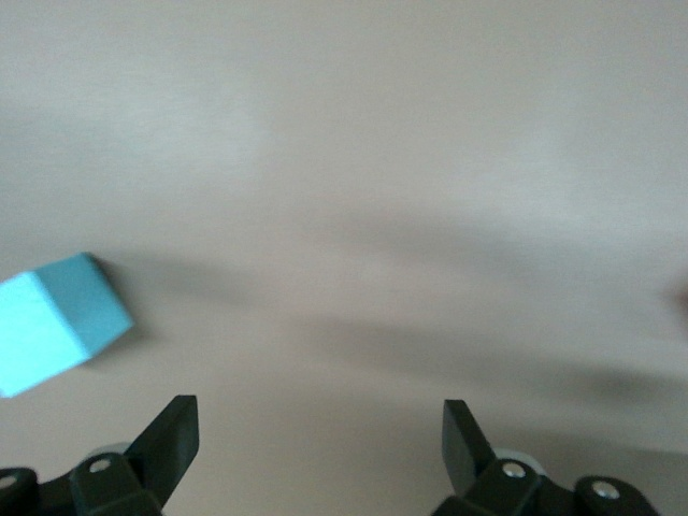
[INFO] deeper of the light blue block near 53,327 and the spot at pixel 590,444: the spot at pixel 590,444
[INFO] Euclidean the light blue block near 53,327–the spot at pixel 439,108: 11.1 in
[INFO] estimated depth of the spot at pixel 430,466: 13.6 in
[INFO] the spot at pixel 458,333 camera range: 12.8 in
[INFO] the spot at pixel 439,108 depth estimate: 11.4 in
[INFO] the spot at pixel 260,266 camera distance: 12.0 in
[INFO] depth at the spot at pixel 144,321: 12.1 in
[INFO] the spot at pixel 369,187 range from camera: 11.7 in
